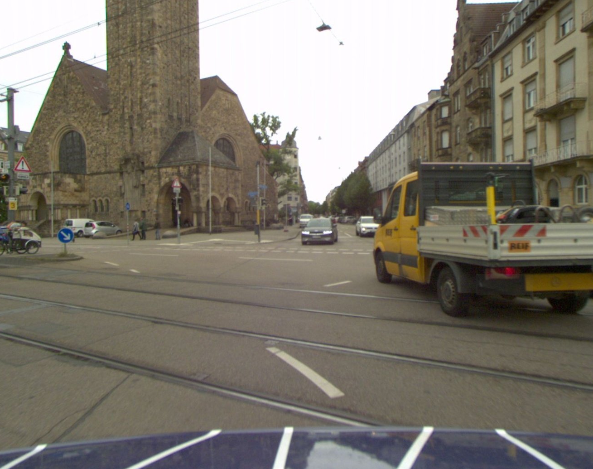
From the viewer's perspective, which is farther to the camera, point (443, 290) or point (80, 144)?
point (80, 144)

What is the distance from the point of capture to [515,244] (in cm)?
464

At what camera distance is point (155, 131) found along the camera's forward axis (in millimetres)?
40793

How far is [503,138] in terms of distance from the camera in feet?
115

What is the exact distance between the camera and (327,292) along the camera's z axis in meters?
8.90

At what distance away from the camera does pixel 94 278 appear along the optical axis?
11.2 metres

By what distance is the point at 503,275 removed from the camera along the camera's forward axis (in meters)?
4.63

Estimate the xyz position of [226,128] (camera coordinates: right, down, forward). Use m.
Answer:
(-9.29, -13.88, 53.56)

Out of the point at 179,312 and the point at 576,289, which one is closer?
the point at 576,289

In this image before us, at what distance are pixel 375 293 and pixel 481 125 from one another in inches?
1330

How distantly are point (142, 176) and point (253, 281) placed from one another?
35346 mm

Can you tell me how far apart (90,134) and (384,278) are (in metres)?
45.6

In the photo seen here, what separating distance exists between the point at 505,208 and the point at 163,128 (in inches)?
1570

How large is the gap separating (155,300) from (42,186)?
4344cm

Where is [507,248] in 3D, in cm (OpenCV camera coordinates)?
(234, 15, 464)

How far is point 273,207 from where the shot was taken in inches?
2636

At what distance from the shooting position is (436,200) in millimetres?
6806

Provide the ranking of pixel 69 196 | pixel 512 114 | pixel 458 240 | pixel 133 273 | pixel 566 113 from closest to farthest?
1. pixel 458 240
2. pixel 133 273
3. pixel 566 113
4. pixel 512 114
5. pixel 69 196

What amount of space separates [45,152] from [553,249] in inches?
2211

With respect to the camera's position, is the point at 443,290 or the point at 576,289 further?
the point at 443,290

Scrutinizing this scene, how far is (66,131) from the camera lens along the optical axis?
4770cm

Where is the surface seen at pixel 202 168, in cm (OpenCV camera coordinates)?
(-897, -626, 3869)

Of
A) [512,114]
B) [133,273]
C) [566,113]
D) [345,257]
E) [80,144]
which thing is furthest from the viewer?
[80,144]
